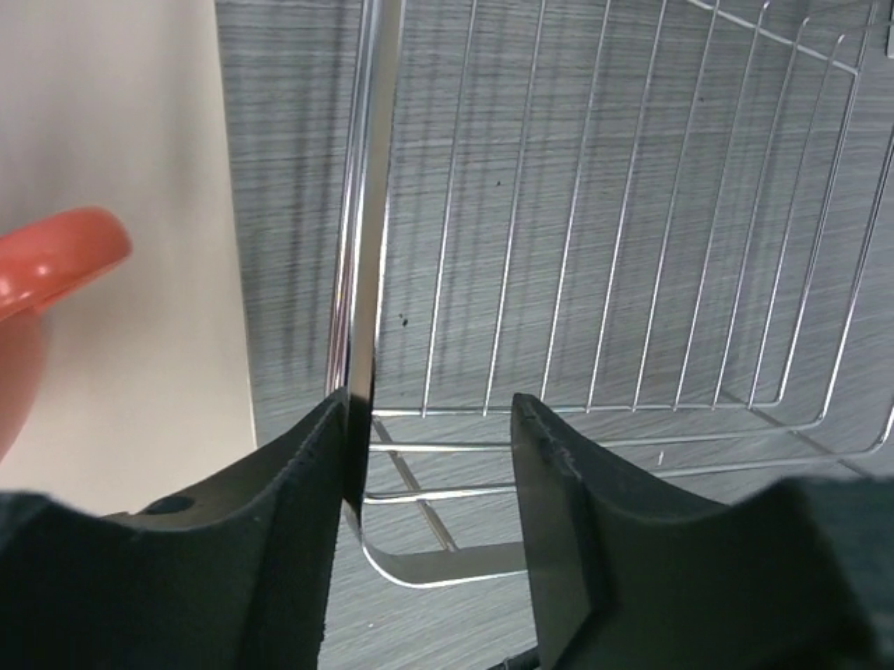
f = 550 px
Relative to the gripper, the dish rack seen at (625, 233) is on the right.
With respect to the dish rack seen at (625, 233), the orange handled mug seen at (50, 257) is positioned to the left in the frame.
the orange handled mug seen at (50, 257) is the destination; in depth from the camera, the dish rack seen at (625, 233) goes closer
